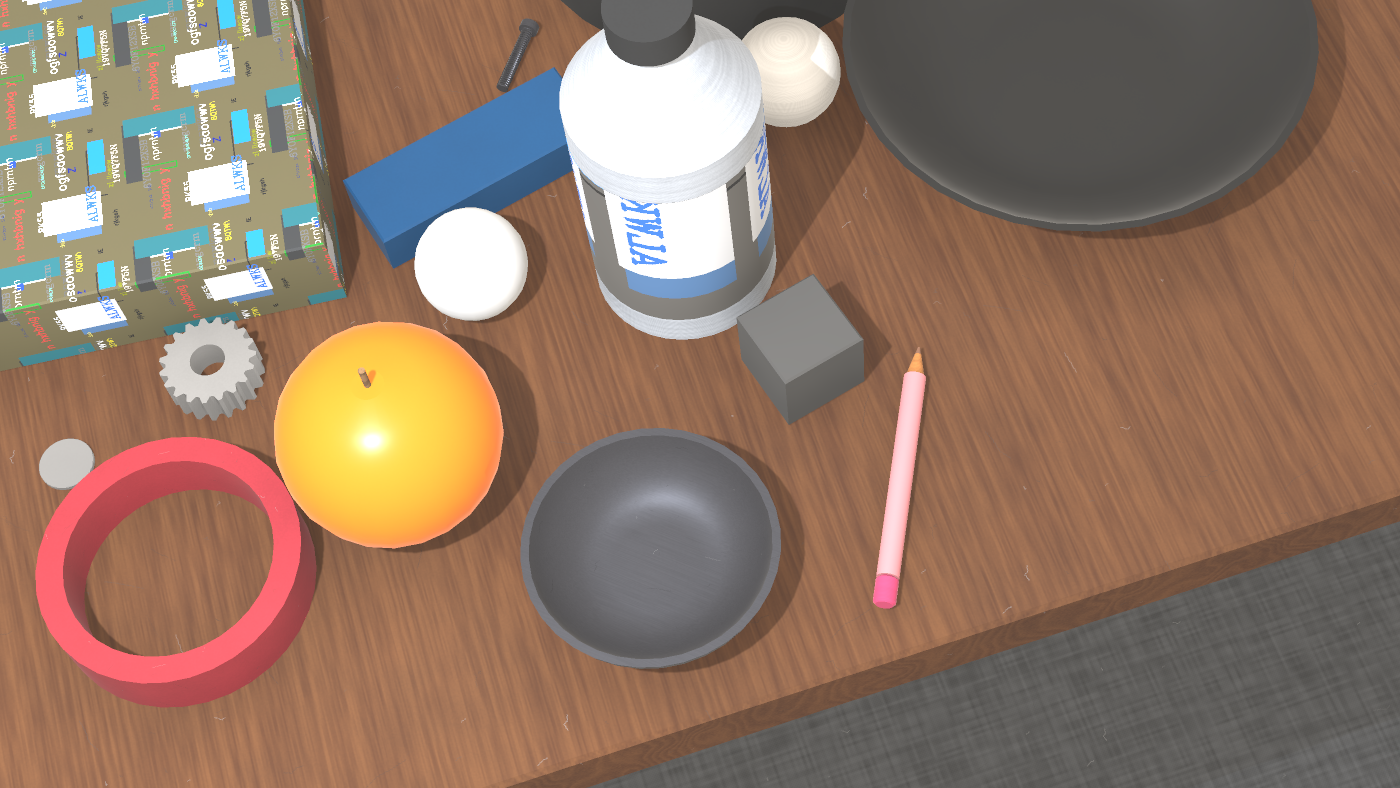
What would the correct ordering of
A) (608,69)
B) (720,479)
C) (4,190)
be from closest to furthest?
(608,69), (720,479), (4,190)

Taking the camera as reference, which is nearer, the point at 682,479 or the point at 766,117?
the point at 682,479

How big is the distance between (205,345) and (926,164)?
0.282m

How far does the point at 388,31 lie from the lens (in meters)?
0.924

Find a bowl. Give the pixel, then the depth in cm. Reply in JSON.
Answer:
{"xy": [650, 548], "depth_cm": 79.9}

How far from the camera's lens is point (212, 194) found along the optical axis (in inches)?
33.17

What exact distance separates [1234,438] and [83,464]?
1.402ft

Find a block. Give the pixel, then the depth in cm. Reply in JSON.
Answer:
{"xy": [801, 348], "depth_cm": 80.0}

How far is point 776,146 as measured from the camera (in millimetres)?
882

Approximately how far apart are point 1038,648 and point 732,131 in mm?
1092

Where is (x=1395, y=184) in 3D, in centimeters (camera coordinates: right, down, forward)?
(26.7, -8.0, 85.2)

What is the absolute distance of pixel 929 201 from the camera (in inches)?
34.03

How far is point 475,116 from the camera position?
0.875 metres

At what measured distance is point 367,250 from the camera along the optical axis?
0.873m

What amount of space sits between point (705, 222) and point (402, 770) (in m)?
0.218

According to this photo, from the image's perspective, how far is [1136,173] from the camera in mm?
858

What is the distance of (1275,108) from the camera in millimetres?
843

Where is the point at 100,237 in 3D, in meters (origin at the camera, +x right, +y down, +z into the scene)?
(-0.226, -0.059, 0.837)

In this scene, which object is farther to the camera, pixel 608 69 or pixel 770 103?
pixel 770 103
